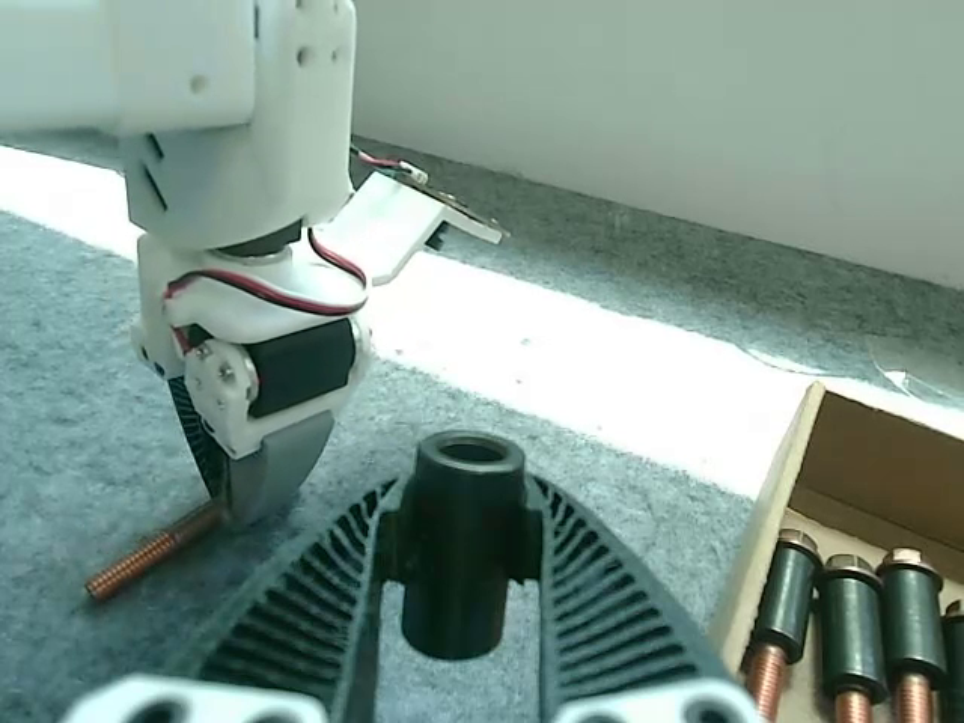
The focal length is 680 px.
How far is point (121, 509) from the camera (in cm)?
24.5
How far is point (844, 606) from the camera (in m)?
0.220
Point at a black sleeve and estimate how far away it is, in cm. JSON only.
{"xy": [460, 558], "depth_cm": 11.6}
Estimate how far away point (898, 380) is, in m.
0.342
